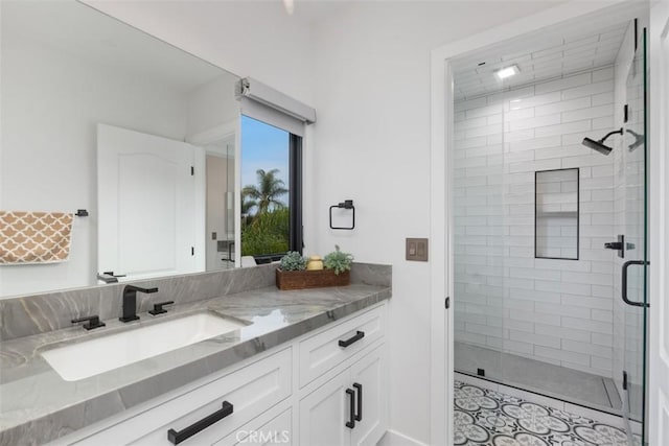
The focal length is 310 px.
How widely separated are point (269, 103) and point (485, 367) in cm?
266

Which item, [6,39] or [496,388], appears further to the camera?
[496,388]

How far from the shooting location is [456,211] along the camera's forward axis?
3.01m

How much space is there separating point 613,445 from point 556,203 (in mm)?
1765

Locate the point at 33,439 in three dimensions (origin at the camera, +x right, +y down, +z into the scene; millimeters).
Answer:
(-537, 386, 556)

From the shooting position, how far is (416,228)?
1677mm

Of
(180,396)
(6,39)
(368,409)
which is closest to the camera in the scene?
(180,396)

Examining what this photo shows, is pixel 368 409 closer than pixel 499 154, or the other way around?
pixel 368 409

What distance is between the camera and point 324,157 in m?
2.04

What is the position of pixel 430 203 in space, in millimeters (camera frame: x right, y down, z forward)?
(501, -104, 1631)

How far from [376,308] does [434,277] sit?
1.12 feet

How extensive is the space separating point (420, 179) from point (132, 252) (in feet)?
4.58

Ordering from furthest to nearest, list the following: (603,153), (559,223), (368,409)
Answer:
(559,223) > (603,153) > (368,409)

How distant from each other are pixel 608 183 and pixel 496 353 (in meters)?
1.72

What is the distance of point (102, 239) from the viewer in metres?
1.19

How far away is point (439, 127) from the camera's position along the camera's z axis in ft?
5.23

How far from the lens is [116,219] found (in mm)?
1236

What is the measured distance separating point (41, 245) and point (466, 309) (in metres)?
2.93

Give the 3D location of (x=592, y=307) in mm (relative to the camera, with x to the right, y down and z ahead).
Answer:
(2122, 697, 2564)

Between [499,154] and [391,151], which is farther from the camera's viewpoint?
[499,154]

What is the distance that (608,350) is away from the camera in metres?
2.48

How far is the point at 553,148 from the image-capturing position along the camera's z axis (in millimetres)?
2725

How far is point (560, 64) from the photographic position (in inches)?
97.2
